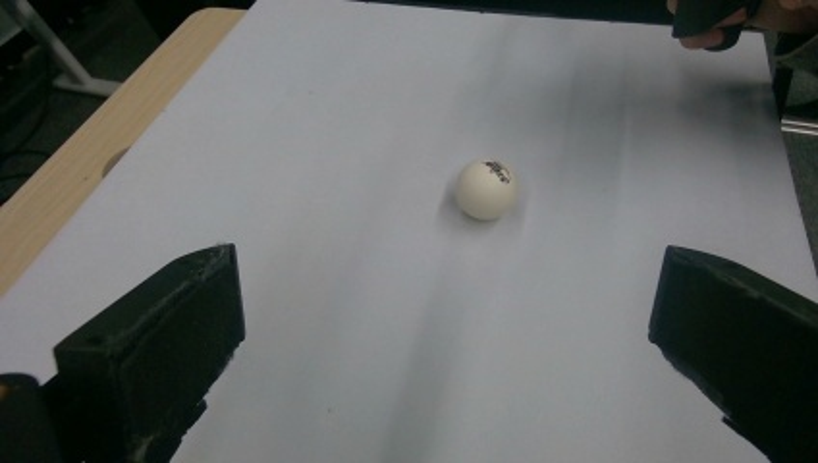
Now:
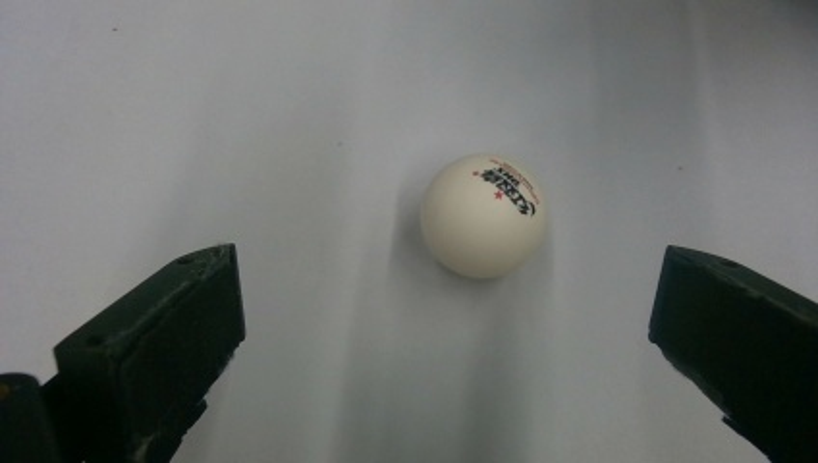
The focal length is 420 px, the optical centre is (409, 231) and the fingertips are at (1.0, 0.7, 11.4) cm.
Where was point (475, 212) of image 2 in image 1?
[481, 179]
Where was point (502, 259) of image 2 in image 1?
[491, 203]
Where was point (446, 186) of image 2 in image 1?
[468, 168]
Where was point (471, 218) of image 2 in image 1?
[479, 183]
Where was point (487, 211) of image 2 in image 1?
[486, 179]
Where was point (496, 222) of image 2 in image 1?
[491, 185]
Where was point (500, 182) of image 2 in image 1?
[492, 166]
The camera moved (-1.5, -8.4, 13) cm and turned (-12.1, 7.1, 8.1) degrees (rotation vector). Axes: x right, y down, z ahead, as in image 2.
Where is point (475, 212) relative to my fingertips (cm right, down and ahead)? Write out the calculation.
Same point in image 1: (481, 179)
Lens distortion: small
With the camera's turn undone = (481, 179) rotated by (12.1, -7.1, -8.1) degrees = (416, 80)
Shift in y = 80 - 212 = -132 px
Pixels from centre = 80 - 231 = -151 px
Depth = (focal length * move down - pixels from centre * move ahead) / shift = (420 * (-8.4) - (-151) * 13) / (-132) = (-3528 - (-1963)) / (-132) = -1565 / (-132) = 11.9 cm
Right of the camera = (x - centre x) * depth / focal length = (475 - 409) * 11.9 / 420 = 1.9 cm
Down from the camera = (y - centre y) * depth / focal length = (212 - 231) * 11.9 / 420 = -0.5 cm
From the fingertips = (right, down, depth) - fingertips = (1.9, -0.5, 11.9) - (1.0, 0.7, 11.4) = (0.9, -1.2, 0.5) cm
Would the fingertips close on that exact spot? maybe
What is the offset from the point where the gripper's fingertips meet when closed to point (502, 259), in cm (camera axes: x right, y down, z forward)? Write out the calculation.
Same point in image 1: (491, 203)
Lens distortion: small
With the camera's turn undone = (491, 203) rotated by (12.1, -7.1, -8.1) degrees = (429, 105)
Shift in y = 105 - 259 = -154 px
Pixels from centre = 105 - 231 = -126 px
Depth = (focal length * move down - pixels from centre * move ahead) / shift = (420 * (-8.4) - (-126) * 13) / (-154) = (-3528 - (-1638)) / (-154) = -1890 / (-154) = 12.3 cm
Right of the camera = (x - centre x) * depth / focal length = (502 - 409) * 12.3 / 420 = 2.7 cm
Down from the camera = (y - centre y) * depth / focal length = (259 - 231) * 12.3 / 420 = 0.8 cm
From the fingertips = (right, down, depth) - fingertips = (2.7, 0.8, 12.3) - (1.0, 0.7, 11.4) = (1.7, 0.1, 0.9) cm
Would the fingertips close on that exact spot? maybe
